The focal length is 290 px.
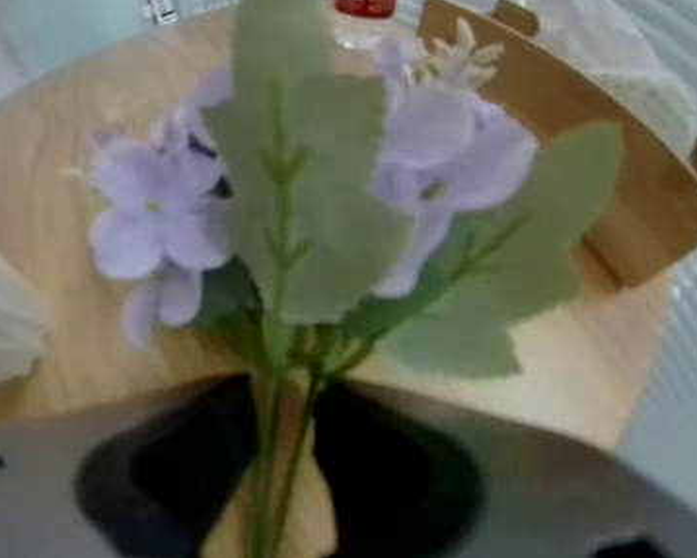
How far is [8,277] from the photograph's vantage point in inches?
3.03

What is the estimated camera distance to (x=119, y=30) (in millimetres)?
1153

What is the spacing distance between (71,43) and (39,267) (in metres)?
2.388

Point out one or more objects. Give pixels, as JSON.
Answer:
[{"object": "flowers", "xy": [293, 195]}]

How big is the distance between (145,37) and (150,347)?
39.0cm

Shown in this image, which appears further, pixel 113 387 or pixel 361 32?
pixel 361 32

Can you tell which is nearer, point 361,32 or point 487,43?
point 487,43

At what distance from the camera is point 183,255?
79mm

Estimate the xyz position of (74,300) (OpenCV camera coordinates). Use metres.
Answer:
(-0.134, 0.016, 0.107)

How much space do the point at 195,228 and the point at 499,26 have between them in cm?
20.7

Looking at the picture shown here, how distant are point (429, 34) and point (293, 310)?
21.7 centimetres

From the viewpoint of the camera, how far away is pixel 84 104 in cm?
16.7

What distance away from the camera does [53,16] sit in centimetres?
75.9

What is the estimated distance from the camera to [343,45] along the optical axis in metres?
0.252

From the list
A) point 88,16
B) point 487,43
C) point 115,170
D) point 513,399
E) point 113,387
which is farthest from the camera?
point 88,16

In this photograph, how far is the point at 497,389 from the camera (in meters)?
0.122

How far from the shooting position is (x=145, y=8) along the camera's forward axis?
1.158m

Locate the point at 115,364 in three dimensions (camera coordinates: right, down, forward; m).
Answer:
(-0.099, 0.042, 0.102)
